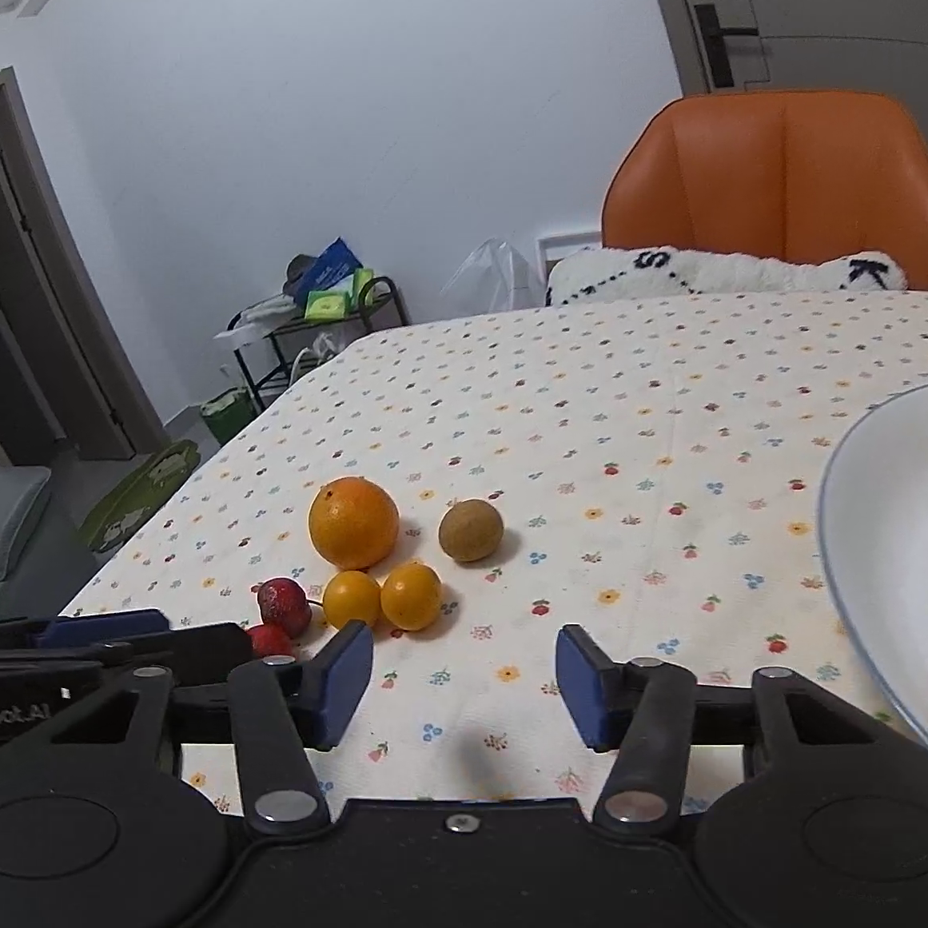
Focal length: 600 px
Operator: Give me the width of the brown round fruit at (x=469, y=535), please.
Robot: 2.7 cm.
Operator: What is the true 3D distance from the large orange at (x=354, y=521) to the white bowl at (x=922, y=492)?
Robot: 23.5 cm.
Operator: How far away from the viewer does the brown round fruit at (x=469, y=535) sit?
Robot: 24.3 cm.
Operator: Is it the large orange at (x=354, y=521) or the white bowl at (x=922, y=492) that's closer to the camera?
Robot: The white bowl.
